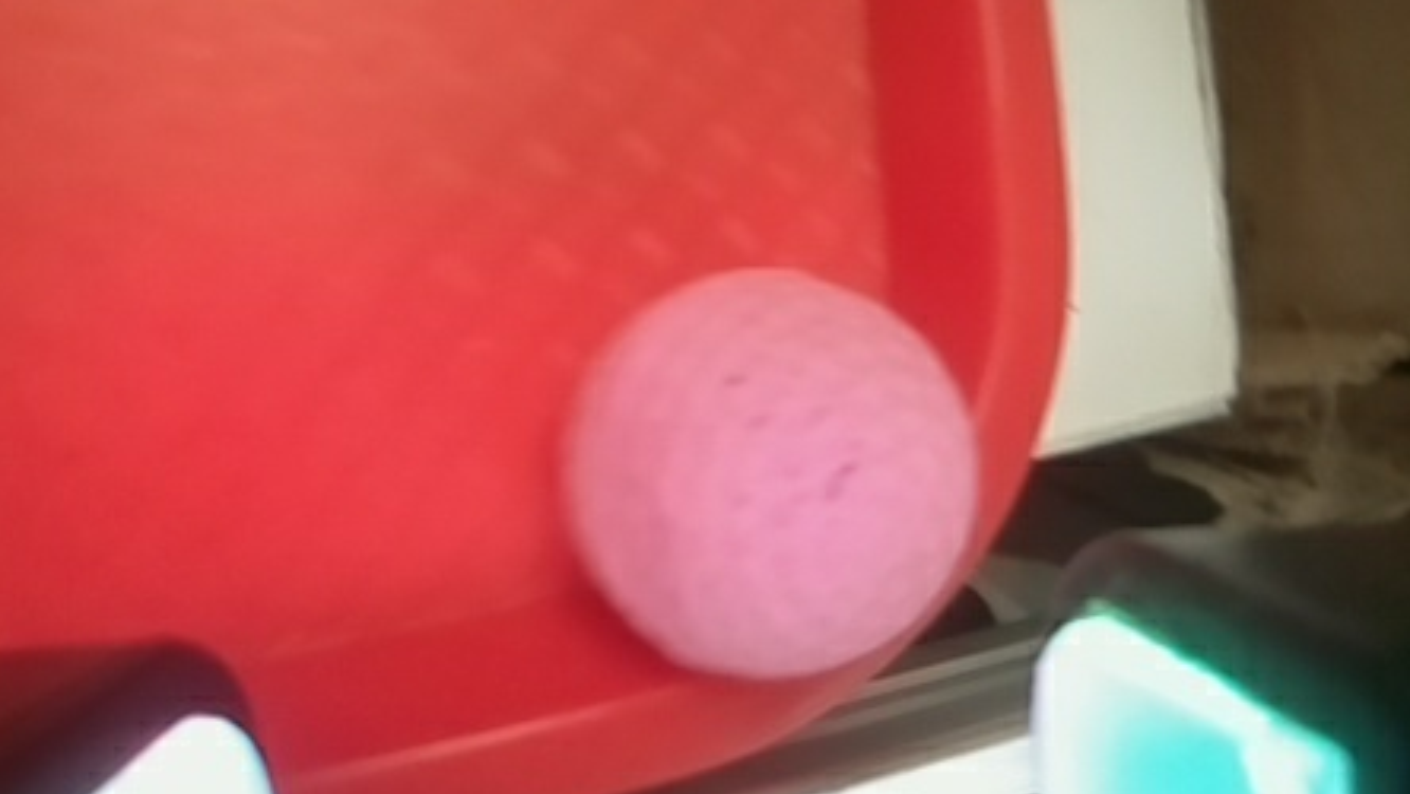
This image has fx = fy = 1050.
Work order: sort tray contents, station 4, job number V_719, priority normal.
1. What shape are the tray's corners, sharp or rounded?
The tray's visible corner is rounded.
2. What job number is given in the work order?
The job number in the work order is V_719.
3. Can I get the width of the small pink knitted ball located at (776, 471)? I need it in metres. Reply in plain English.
To fit around the small pink knitted ball located at (776, 471), the fingers should spread 0.042 metres.
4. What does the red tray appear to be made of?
The red tray appears to be made of plastic.
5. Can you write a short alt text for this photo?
A pink ball rests in the corner of a red tray, with gripper fingertips at the bottom of the view.
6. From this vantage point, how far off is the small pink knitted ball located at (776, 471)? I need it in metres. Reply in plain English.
Measured from the camera, the small pink knitted ball located at (776, 471) is 0.094 metres away.
